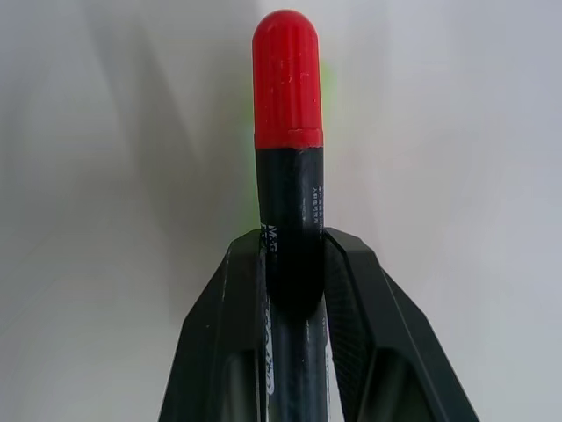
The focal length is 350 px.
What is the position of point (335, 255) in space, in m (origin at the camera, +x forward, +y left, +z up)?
(0.081, -0.013, -0.011)

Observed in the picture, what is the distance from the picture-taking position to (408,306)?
0.065m

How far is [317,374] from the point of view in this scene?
93mm

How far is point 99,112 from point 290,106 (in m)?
0.099

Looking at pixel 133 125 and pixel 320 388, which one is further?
pixel 133 125

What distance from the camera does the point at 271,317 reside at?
8.9 cm

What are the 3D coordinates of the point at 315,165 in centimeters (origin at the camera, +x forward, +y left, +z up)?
(8.7, -1.0, 1.1)

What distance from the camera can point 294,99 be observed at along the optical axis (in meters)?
0.083

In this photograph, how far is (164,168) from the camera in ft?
0.451

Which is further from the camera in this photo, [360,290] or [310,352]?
[310,352]

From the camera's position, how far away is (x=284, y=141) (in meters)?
0.084

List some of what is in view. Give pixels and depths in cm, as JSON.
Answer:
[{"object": "red marker", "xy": [287, 115], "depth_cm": 8.3}]

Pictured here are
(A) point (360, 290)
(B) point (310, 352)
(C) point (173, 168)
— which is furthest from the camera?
(C) point (173, 168)

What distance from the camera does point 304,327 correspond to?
0.291 feet

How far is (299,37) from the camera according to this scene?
3.25 inches

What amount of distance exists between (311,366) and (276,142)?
5.9cm

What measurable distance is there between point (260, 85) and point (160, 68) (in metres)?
0.080

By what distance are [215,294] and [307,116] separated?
0.153ft
